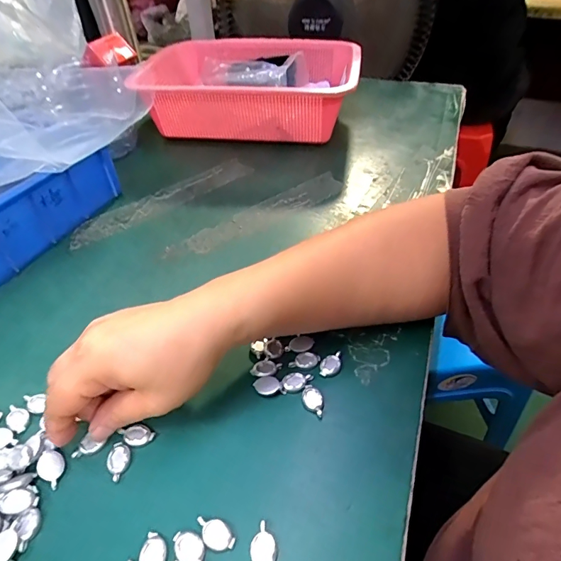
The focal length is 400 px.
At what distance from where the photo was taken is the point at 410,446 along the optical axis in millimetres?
245

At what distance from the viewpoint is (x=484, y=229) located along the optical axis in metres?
0.256

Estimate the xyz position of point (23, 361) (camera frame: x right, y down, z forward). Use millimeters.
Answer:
(-197, 62, 302)

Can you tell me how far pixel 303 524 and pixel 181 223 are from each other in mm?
311

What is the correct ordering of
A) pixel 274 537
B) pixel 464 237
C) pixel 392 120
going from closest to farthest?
1. pixel 274 537
2. pixel 464 237
3. pixel 392 120

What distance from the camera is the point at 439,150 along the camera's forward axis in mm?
528

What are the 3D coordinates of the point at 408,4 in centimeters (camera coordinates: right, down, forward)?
(20.1, -43.4, 64.3)

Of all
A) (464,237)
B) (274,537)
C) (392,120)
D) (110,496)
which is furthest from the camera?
(392,120)

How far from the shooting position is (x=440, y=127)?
1.930ft

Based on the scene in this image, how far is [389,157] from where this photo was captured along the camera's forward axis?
516 mm

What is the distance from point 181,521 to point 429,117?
0.612 m

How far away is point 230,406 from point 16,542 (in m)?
0.135

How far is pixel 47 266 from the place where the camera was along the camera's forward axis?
1.254 feet

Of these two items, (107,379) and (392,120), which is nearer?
(107,379)

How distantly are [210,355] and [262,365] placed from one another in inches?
2.72

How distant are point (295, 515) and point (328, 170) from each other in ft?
1.270

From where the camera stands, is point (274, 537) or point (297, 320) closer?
point (274, 537)

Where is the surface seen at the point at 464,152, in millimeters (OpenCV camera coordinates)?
(526, -365, 1155)

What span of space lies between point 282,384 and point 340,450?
0.057 meters

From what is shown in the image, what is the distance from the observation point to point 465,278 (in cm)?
25.9

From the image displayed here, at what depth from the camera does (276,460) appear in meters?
0.243

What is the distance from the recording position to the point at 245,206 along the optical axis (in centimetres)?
44.6

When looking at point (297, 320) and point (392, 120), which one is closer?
point (297, 320)
